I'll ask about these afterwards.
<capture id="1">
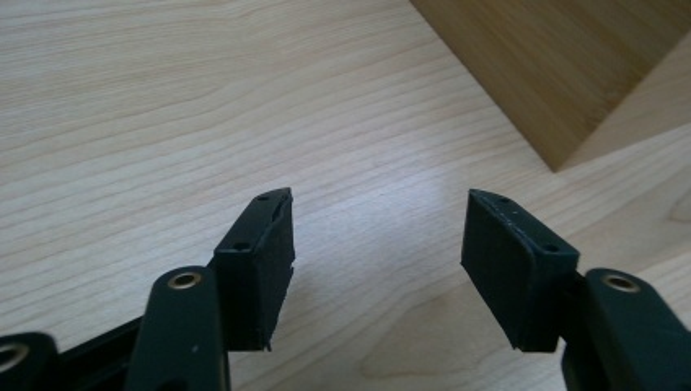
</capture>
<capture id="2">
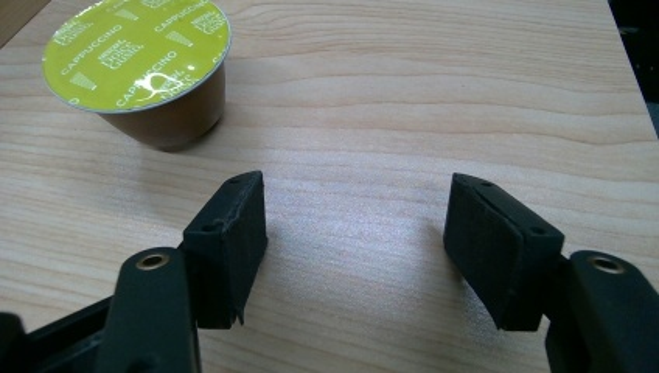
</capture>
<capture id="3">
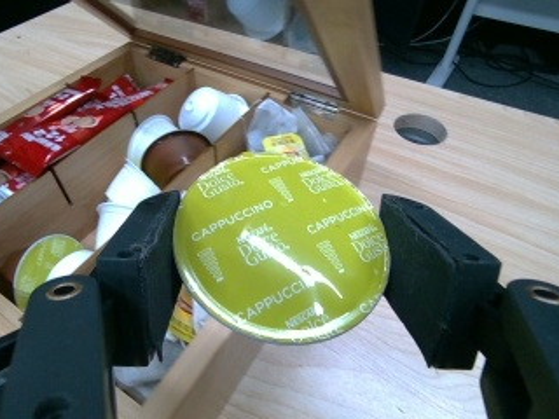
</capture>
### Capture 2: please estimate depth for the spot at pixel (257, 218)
The estimated depth of the spot at pixel (257, 218) from the camera is 8.6 cm.

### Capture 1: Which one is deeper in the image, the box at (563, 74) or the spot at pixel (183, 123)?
Comparing the box at (563, 74) and the spot at pixel (183, 123), the more distant object is the spot at pixel (183, 123).

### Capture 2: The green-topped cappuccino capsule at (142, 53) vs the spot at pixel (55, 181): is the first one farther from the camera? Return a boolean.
False

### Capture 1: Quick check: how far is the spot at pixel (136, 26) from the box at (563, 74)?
The distance separating the spot at pixel (136, 26) and the box at (563, 74) is roughly 19.6 cm.

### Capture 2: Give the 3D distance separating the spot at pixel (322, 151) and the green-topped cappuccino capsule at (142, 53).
In the real scene, the spot at pixel (322, 151) and the green-topped cappuccino capsule at (142, 53) are separated by 6.3 cm, point to point.

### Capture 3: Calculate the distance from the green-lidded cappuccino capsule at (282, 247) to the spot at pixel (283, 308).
The actual distance between the green-lidded cappuccino capsule at (282, 247) and the spot at pixel (283, 308) is close to 1.3 cm.

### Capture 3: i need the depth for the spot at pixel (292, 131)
The camera is separated from the spot at pixel (292, 131) by 27.2 cm.

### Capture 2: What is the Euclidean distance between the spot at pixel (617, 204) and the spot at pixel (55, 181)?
The spot at pixel (55, 181) lies at a distance from the spot at pixel (617, 204) of about 19.4 cm.

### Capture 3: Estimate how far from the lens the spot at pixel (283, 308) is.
Relative to the camera, the spot at pixel (283, 308) sits at a depth of 7.3 cm.

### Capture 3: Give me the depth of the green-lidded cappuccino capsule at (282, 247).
From where the picture was taken, the green-lidded cappuccino capsule at (282, 247) is about 7.9 cm away.

